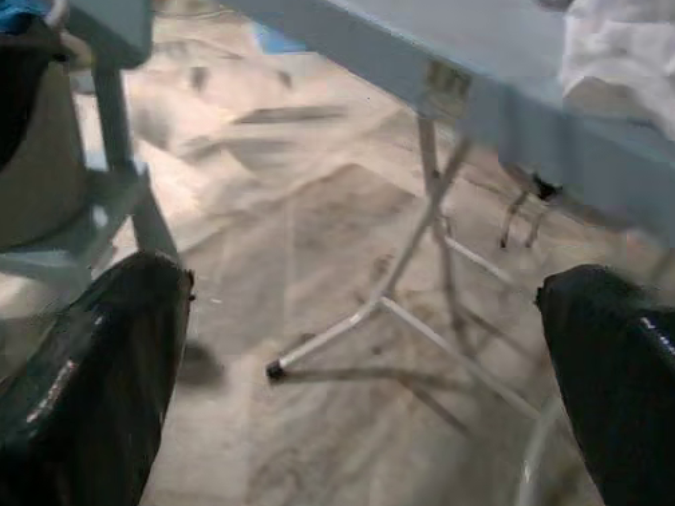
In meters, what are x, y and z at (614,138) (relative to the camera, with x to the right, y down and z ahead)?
(0.126, -0.052, 0.253)

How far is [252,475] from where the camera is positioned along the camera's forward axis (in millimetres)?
823

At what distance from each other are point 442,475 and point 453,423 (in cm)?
9.1

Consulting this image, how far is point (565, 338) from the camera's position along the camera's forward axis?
9.1 cm

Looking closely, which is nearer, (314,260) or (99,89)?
(99,89)

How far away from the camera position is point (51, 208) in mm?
797

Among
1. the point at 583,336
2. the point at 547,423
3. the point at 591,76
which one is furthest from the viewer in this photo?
the point at 547,423

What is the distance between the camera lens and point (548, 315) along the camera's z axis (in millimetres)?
98

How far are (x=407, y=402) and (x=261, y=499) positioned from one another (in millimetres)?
282

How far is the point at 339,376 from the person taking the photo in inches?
37.23

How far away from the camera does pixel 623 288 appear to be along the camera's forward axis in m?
0.08

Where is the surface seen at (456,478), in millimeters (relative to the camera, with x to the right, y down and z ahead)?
(180, 344, 835)

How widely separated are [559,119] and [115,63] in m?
0.72

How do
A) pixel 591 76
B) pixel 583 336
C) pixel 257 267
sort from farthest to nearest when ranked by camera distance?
pixel 257 267 > pixel 591 76 > pixel 583 336

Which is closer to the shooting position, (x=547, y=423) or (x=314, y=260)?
(x=547, y=423)

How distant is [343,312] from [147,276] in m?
0.97

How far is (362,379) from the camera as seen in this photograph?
3.099 feet

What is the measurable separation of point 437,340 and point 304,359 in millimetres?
239

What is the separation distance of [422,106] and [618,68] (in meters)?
0.10

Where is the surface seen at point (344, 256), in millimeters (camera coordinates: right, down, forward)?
(14, 7, 1157)

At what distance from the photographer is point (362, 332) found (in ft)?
3.33

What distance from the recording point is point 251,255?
3.762 feet

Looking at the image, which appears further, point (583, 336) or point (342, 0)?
point (342, 0)
